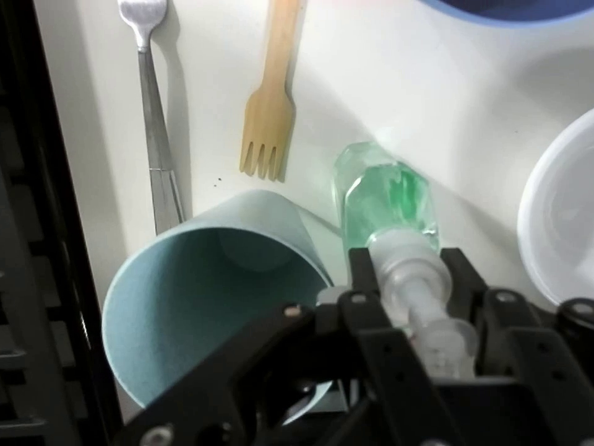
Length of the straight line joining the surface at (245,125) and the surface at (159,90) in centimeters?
around 5.3 centimeters
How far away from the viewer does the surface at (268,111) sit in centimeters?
around 26.7 centimeters
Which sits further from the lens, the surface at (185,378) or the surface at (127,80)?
the surface at (127,80)
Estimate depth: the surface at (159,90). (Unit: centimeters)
around 26.8 centimeters
